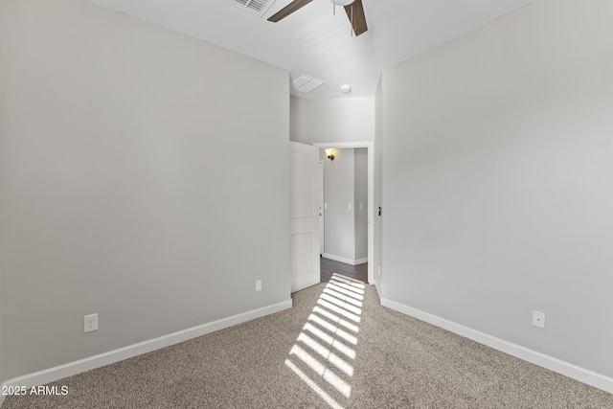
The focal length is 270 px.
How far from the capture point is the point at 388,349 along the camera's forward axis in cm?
228

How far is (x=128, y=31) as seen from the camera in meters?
2.14

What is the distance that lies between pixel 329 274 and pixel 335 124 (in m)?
2.36

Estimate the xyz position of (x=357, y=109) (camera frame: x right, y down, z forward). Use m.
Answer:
(0.72, -1.34, 3.86)

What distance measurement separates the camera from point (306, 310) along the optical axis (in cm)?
308

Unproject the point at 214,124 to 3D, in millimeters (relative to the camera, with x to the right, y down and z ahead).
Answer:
(-876, -753, 2592)

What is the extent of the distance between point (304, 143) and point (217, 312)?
243 cm

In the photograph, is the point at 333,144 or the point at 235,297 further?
the point at 333,144

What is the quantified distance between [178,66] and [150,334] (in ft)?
7.53

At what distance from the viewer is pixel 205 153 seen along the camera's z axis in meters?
2.54

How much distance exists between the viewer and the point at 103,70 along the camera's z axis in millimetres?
2041

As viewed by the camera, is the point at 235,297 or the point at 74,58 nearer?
the point at 74,58

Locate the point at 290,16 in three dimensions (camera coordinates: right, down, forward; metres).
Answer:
(-0.13, -1.49, 2.18)

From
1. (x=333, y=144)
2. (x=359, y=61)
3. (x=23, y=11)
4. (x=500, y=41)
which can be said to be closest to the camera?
(x=23, y=11)

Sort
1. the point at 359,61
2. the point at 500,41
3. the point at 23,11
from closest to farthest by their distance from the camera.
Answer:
the point at 23,11 → the point at 500,41 → the point at 359,61

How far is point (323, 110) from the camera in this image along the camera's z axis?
12.9 ft

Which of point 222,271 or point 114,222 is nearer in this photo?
point 114,222

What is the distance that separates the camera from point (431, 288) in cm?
276

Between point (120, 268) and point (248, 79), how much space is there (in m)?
2.09

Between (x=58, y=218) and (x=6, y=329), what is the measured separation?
742 millimetres

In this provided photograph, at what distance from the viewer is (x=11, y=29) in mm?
1728

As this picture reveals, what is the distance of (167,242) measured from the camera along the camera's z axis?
2348mm

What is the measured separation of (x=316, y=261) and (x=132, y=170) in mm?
2592
